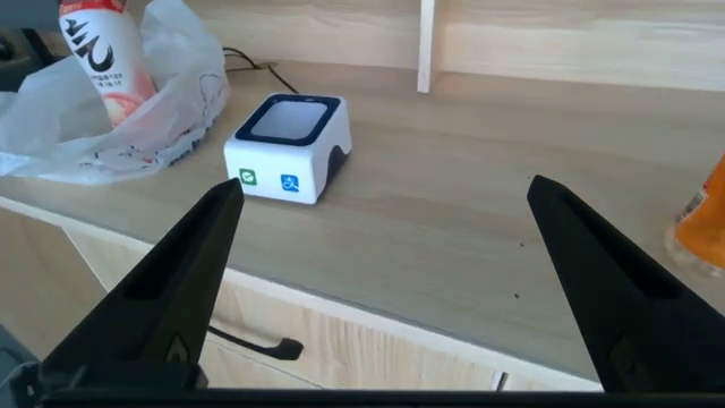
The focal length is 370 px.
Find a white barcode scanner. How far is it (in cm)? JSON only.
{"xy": [288, 147], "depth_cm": 33.5}
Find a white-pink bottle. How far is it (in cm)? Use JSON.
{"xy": [104, 62], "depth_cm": 37.5}
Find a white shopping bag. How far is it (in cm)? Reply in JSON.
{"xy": [68, 125], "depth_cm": 48.8}
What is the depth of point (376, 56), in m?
0.669
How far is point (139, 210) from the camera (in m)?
0.372
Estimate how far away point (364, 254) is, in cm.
30.6
